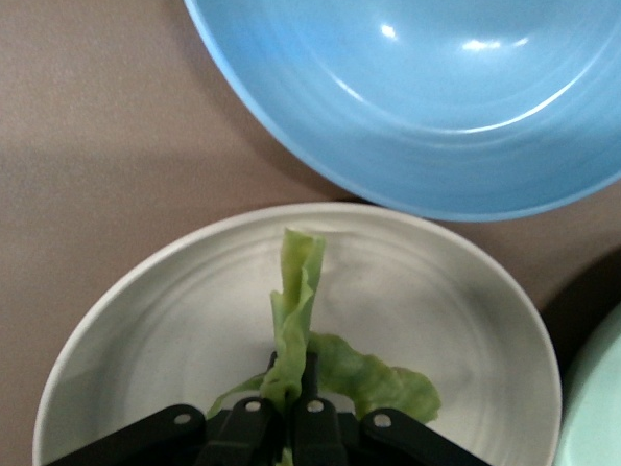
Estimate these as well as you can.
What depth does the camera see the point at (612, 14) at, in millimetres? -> about 136 mm
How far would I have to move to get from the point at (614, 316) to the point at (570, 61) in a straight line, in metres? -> about 0.107 m
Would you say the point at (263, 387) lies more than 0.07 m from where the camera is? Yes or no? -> yes
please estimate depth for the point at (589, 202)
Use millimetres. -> about 165 mm
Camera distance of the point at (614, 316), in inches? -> about 6.6 in
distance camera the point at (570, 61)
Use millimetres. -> about 141 mm
